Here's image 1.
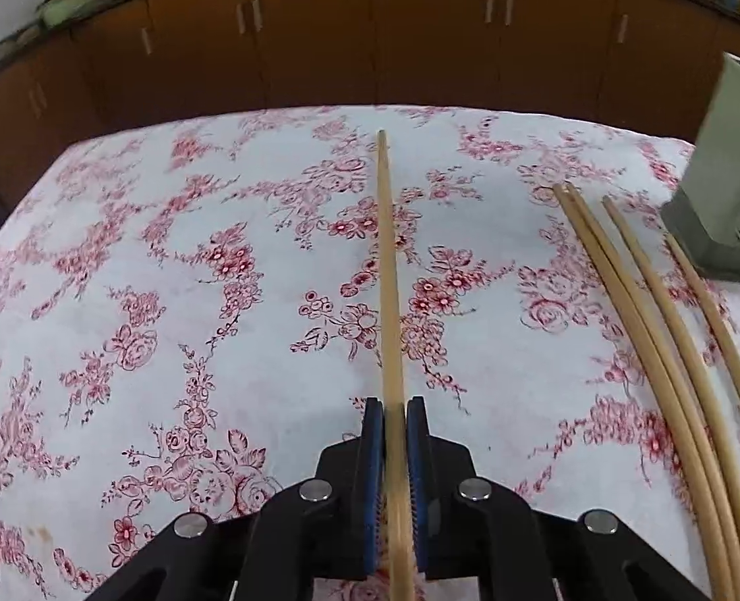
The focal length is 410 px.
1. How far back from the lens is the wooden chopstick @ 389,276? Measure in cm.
16.0
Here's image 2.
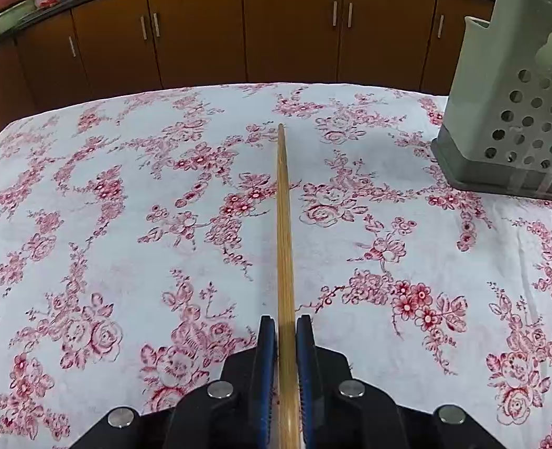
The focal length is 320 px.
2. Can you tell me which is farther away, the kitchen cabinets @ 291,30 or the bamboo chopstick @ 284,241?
kitchen cabinets
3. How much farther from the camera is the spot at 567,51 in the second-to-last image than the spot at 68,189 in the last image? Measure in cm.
80.3
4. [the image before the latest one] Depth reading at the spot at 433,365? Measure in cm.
14.1
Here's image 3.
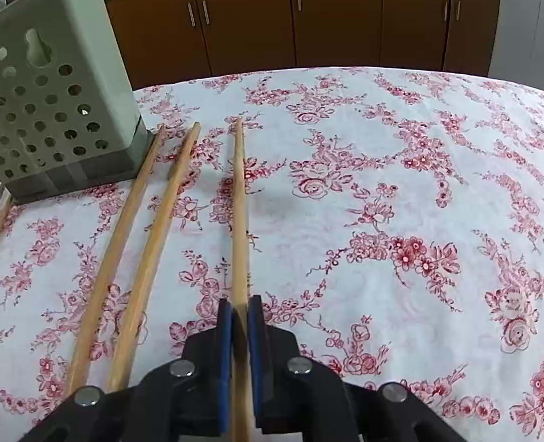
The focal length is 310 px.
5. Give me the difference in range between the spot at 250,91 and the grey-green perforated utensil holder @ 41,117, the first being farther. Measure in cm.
12.0
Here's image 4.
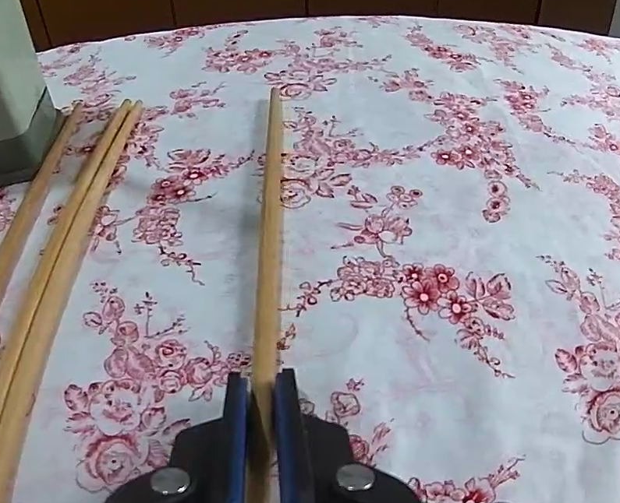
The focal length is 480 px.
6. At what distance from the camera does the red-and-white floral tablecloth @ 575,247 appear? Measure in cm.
17.1
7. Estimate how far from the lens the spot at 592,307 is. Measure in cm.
15.1
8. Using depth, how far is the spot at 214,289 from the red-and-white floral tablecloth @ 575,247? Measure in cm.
13.9
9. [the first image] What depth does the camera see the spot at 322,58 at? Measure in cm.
113.6
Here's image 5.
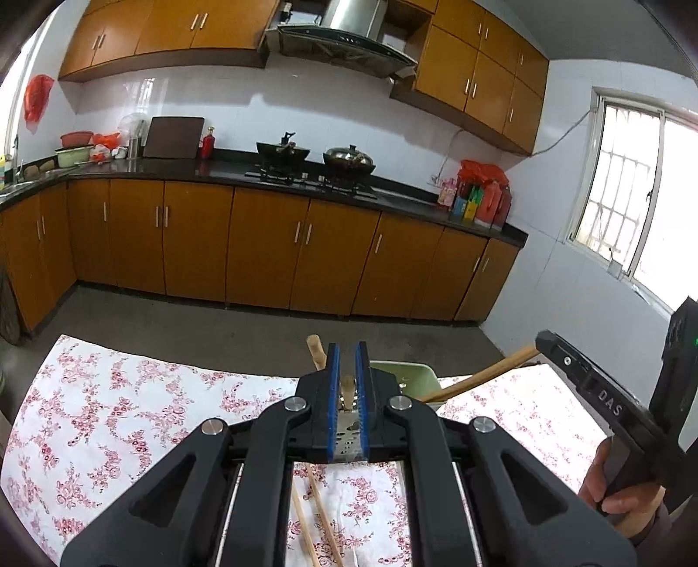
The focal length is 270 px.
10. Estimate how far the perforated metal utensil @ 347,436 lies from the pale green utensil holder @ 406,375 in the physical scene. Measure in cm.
10.1
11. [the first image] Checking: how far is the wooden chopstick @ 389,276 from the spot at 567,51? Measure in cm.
130.3
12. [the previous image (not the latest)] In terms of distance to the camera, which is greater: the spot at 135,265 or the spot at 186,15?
spot at 186,15
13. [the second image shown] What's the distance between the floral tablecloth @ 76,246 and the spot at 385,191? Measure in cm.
18.7
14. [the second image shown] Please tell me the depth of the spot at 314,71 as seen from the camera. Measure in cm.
124.5
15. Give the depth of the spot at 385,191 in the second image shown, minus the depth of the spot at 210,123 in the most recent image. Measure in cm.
-119.3
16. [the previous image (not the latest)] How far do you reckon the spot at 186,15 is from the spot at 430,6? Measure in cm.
73.5
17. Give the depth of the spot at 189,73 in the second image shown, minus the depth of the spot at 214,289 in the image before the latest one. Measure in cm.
109.6
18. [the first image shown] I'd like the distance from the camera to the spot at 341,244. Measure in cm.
18.1
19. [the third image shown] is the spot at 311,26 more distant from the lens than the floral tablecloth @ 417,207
yes
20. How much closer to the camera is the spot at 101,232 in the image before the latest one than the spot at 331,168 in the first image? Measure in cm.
4.3
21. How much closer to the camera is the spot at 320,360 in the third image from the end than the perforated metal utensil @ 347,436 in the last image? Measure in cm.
15.0
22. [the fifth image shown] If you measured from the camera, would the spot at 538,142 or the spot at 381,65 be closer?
spot at 381,65
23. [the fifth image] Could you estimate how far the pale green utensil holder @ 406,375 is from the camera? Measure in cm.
30.5
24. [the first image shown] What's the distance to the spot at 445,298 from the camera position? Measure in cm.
15.9
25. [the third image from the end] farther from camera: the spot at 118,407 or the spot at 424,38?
spot at 424,38
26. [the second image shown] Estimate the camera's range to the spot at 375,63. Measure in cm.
119.7
